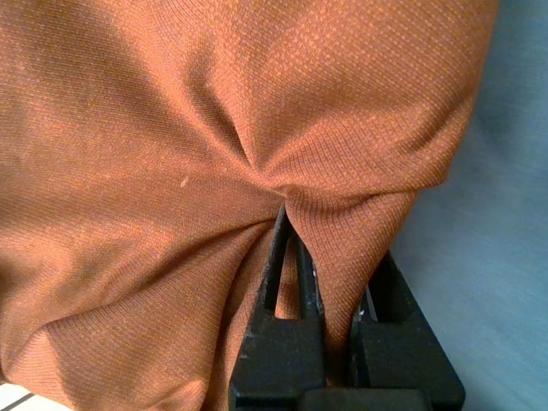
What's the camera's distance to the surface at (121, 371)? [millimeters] 156 mm.
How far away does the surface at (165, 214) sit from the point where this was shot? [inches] 6.1 in.
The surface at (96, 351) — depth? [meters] 0.156 m.
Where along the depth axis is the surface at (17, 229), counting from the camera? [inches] 6.4 in.
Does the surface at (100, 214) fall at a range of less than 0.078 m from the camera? No.
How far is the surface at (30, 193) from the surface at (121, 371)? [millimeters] 86 mm.
